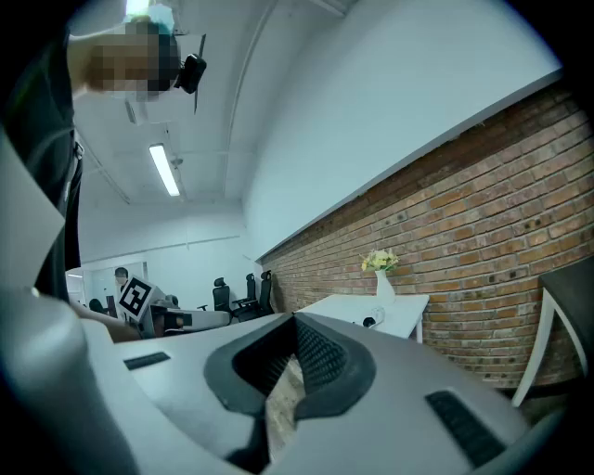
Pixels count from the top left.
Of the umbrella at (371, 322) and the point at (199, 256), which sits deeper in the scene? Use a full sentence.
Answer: Between the point at (199, 256) and the umbrella at (371, 322), the one that lies farther from the camera is the point at (199, 256).
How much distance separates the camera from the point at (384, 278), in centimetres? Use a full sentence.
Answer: The point at (384, 278) is at a depth of 67.7 cm.
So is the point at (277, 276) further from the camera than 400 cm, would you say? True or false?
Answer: false
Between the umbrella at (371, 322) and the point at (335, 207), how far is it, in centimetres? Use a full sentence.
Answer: Between the point at (335, 207) and the umbrella at (371, 322), the distance is 73.9 cm.
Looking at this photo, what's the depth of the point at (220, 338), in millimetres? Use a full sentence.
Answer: The camera sees the point at (220, 338) at a depth of 66 mm.
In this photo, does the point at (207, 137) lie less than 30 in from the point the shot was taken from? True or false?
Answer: false
